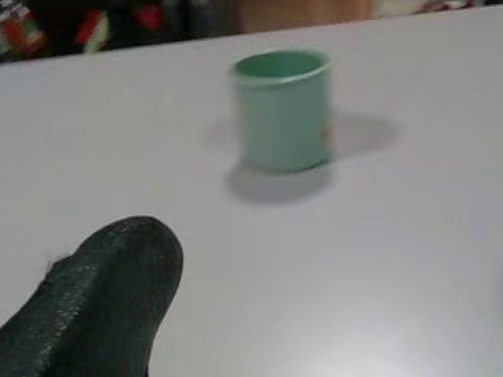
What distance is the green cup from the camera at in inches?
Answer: 14.3 inches
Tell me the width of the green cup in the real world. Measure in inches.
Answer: 2.6 inches
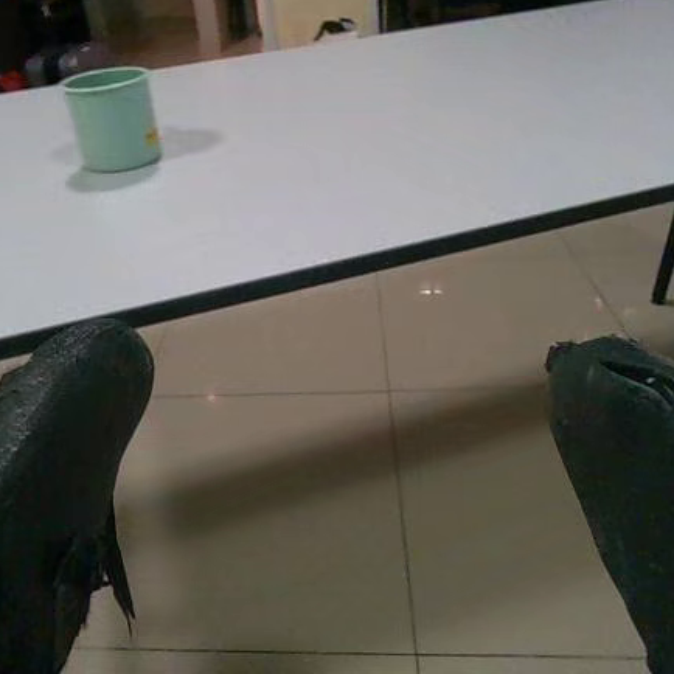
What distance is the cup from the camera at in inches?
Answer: 19.7 inches
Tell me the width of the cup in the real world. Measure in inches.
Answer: 2.5 inches
